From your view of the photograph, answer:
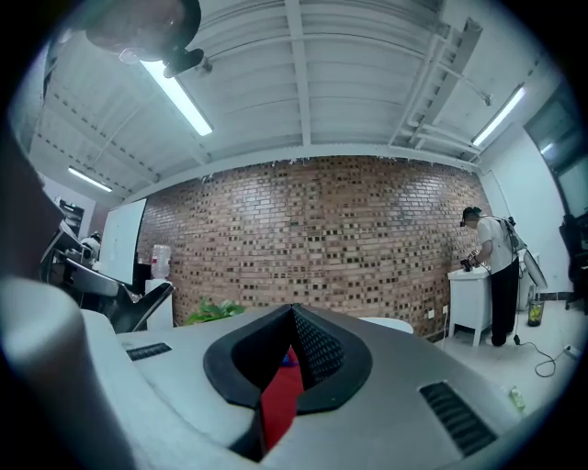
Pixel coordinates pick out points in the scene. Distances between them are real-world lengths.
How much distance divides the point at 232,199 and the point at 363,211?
69.62 inches

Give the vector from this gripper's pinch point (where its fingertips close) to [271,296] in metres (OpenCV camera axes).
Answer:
(-0.210, 0.656, 1.373)

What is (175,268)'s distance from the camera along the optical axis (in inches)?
69.09

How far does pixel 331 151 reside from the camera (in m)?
1.91

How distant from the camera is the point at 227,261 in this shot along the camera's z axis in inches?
65.45

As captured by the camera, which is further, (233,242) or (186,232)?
(186,232)

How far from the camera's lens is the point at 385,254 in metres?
1.43

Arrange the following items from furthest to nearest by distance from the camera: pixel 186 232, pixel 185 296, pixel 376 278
1. pixel 186 232
2. pixel 185 296
3. pixel 376 278

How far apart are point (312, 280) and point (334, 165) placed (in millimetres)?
1583

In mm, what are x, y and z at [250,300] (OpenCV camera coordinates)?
(-471, 778, 1501)

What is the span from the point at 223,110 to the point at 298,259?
2318mm

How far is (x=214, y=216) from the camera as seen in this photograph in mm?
1869

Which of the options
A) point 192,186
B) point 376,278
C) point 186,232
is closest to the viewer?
point 376,278

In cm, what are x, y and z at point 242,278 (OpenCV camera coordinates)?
(-58.4, 53.5, 157.9)

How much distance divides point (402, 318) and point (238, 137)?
3.54 m

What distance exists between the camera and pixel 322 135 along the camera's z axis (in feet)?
6.69

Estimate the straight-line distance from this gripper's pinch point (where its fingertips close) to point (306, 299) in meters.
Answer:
1.49

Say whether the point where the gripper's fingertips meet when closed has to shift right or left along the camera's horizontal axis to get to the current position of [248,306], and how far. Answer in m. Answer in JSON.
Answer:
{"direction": "left", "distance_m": 0.487}

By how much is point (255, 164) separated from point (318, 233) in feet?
4.76

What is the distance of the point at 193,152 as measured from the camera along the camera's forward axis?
196.8cm

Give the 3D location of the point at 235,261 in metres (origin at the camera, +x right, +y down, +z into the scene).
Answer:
(-0.683, 0.337, 1.645)

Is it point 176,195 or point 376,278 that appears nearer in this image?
point 376,278

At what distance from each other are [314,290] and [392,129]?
2.85m

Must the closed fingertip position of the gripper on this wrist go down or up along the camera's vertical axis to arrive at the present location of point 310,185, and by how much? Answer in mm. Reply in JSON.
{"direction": "up", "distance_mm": 691}

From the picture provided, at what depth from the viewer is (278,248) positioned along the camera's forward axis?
1.60 m

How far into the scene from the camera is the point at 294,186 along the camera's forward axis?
1.80 meters

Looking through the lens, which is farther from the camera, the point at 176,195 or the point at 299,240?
the point at 176,195
